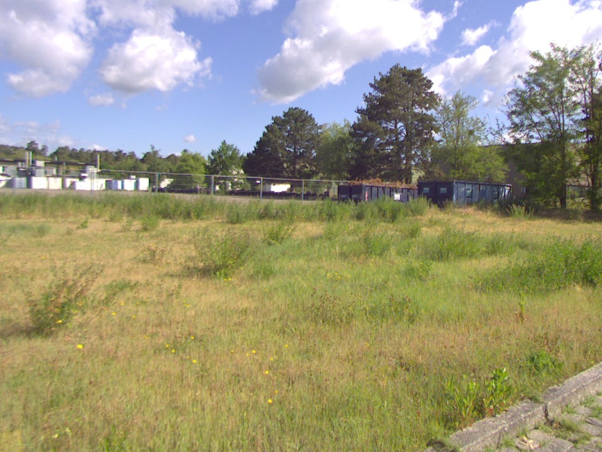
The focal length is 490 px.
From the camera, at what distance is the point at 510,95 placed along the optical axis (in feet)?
100

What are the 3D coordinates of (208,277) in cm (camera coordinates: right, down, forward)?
(-142, 76, 787)

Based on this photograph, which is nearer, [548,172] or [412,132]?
[548,172]

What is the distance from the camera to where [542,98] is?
27.9m

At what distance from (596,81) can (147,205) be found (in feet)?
84.6

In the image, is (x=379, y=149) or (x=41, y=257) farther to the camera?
(x=379, y=149)

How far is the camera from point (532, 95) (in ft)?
88.2

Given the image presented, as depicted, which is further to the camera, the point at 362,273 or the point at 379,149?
the point at 379,149

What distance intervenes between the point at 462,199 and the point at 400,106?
52127mm

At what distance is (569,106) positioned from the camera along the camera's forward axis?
2977 cm

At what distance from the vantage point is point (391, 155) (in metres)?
63.5

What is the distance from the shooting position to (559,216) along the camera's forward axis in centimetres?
2502

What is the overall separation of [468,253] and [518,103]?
21.6 metres

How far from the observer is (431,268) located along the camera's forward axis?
8501 millimetres

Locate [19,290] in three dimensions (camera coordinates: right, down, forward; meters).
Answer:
(-3.70, 0.81, 6.85)

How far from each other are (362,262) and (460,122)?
57.3 metres

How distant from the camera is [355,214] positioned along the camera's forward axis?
2034 cm

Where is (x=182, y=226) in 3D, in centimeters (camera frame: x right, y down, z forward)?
(-370, -2, 1588)

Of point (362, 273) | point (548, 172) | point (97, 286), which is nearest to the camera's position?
point (97, 286)

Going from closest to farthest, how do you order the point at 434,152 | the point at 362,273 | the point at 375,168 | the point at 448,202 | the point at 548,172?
1. the point at 362,273
2. the point at 448,202
3. the point at 548,172
4. the point at 434,152
5. the point at 375,168

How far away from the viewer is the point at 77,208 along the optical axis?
20.9 m

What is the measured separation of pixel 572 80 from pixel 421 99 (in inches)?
1607

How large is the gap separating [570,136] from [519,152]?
560 cm
